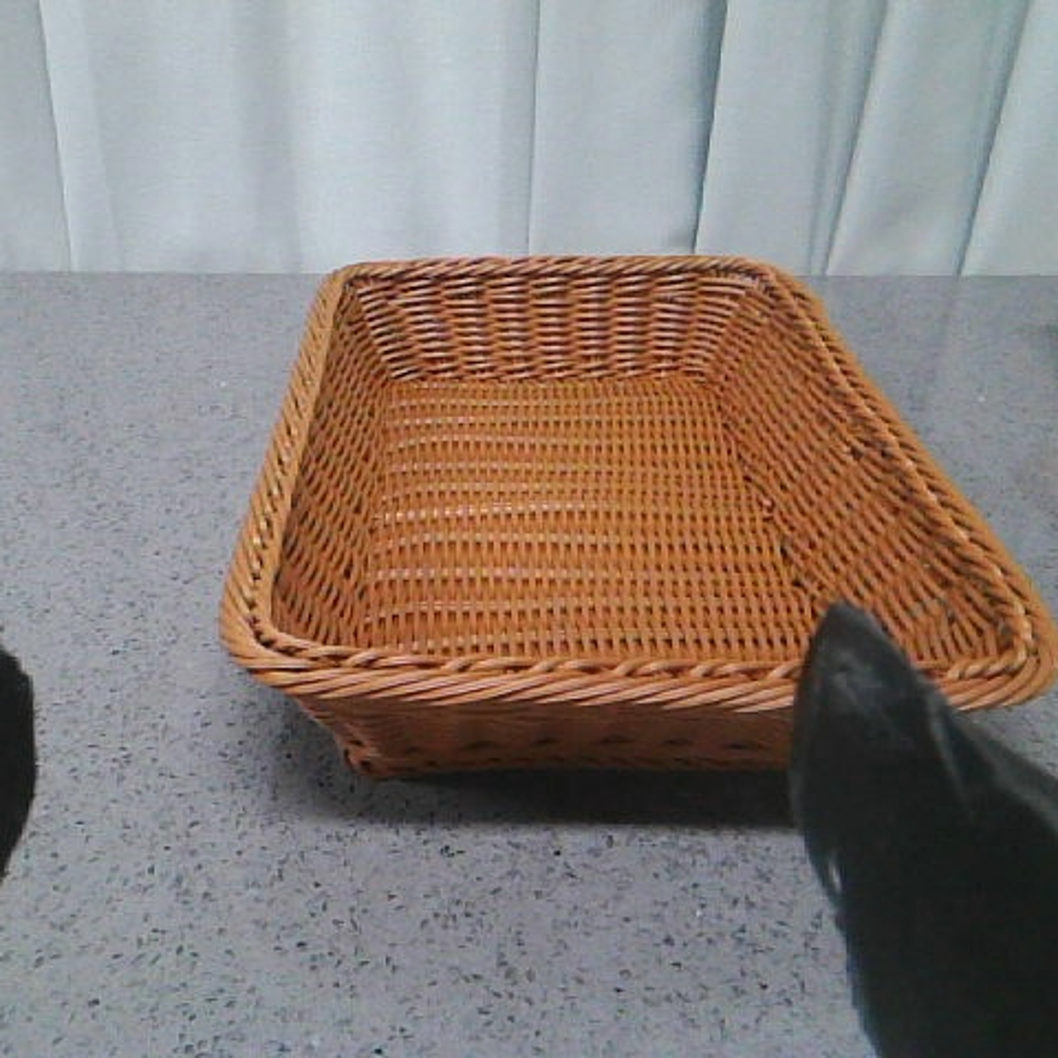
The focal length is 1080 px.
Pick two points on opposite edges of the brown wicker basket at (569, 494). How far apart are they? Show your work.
True size: about 24.2 cm
Edge pixels: (245, 521), (968, 504)
Size in the image = sqrt((968 - 245)^2 + (521 - 504)^2) = 723 px
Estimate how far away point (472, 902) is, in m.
0.30
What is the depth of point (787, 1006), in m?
0.28
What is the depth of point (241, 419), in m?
0.56
